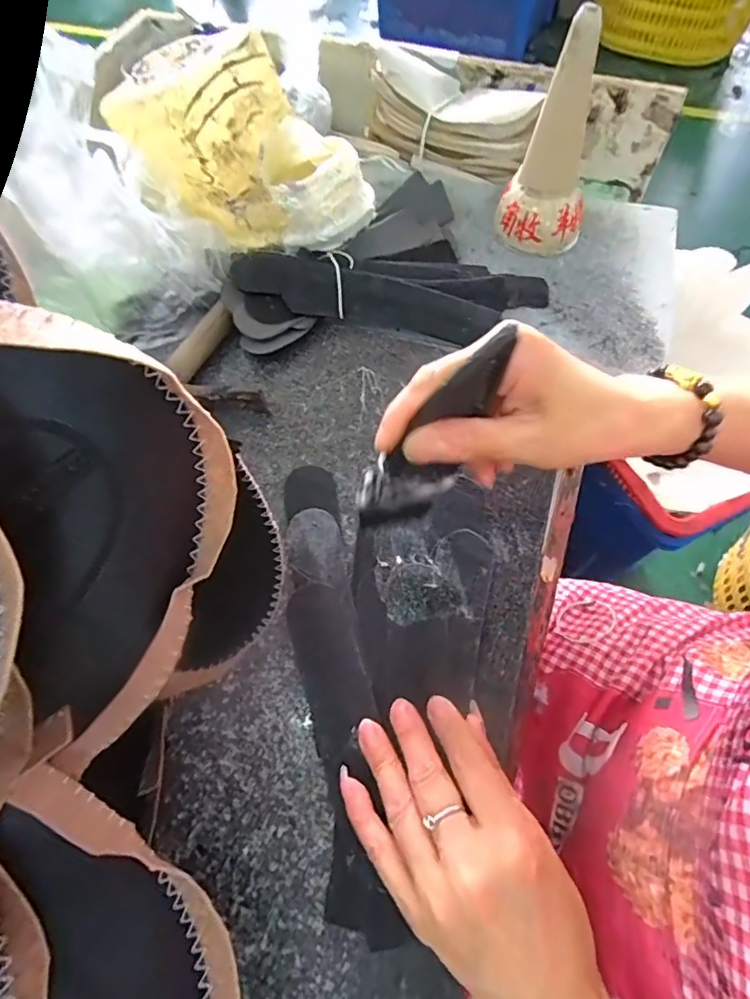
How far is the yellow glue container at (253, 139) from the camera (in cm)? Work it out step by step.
Edge pixels: (164, 45), (328, 250)
Actual span ≈ 20.0 cm
Span in pixels = √((328 − 164)² + (250 − 45)²) = 263 px
Focal length ≈ 530 px
Depth = focal length × actual span / span in pixels = 530 × 20.0 / 263 = 40.3 cm
